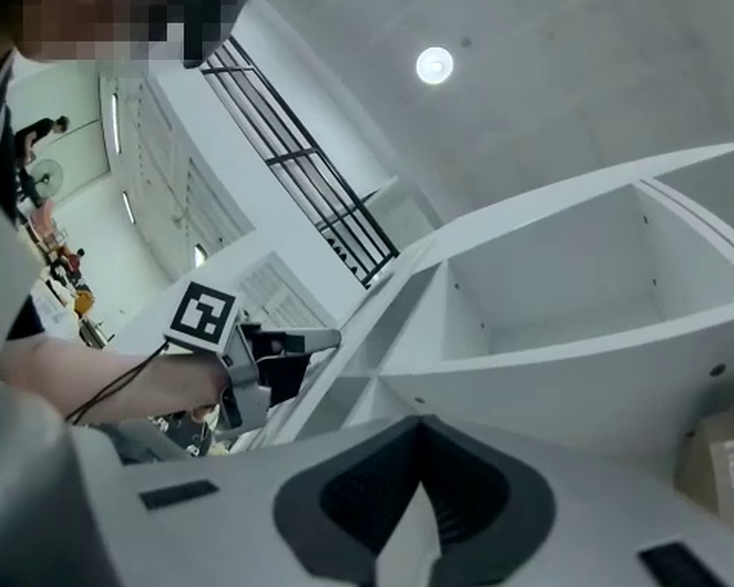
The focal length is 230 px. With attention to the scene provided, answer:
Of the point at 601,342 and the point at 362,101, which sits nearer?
the point at 601,342

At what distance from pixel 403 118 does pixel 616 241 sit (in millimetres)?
4816

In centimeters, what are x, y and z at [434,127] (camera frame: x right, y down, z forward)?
(113.7, -317.0, 374.6)

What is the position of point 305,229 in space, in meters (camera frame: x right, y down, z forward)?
(-0.533, -0.547, 1.983)

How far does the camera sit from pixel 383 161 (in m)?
3.60

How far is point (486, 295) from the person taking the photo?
19.16 inches

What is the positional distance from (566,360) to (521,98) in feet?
15.55

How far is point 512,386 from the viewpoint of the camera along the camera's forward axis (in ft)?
0.58

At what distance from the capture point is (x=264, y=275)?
96.49 inches

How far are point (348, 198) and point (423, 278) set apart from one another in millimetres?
2495

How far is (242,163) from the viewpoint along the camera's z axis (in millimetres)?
1795

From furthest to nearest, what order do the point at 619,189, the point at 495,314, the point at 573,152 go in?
1. the point at 573,152
2. the point at 495,314
3. the point at 619,189

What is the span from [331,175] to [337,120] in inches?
55.95

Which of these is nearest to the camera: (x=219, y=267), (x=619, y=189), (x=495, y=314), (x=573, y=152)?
(x=619, y=189)

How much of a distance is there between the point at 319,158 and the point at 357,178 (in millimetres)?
746

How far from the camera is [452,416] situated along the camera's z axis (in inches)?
10.52

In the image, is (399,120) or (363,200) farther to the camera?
(399,120)

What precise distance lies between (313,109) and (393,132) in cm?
134.8

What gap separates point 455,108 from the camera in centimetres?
331.1

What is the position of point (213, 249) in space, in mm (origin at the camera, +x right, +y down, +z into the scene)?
(-1929, -551, 2747)

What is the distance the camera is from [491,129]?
3.24m

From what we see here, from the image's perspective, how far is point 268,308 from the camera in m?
2.81

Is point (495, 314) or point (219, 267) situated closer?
point (495, 314)
